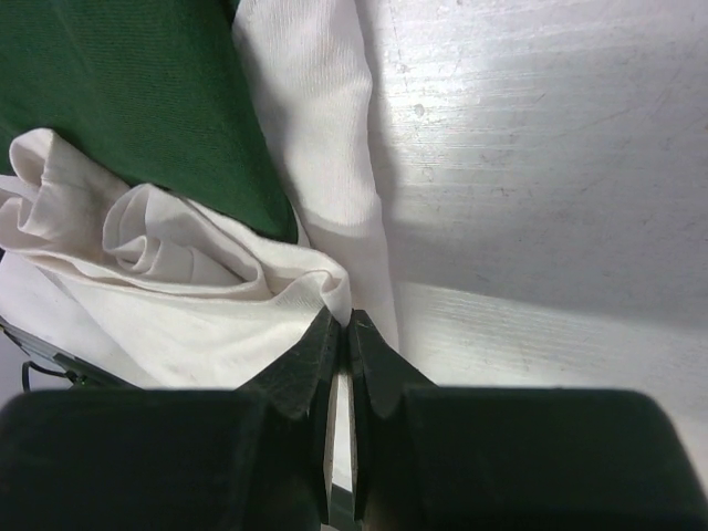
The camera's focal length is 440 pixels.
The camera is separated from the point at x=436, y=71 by 10.1 centimetres.
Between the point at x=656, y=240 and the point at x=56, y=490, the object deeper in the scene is the point at x=656, y=240.
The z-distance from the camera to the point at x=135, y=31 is 11.0 centimetres.
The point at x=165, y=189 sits 16.3 centimetres from the camera.
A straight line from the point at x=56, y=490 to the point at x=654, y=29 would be 10.6 centimetres long.
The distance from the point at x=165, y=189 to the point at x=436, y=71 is 11.1 centimetres.
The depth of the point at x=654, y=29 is 7.8 centimetres.
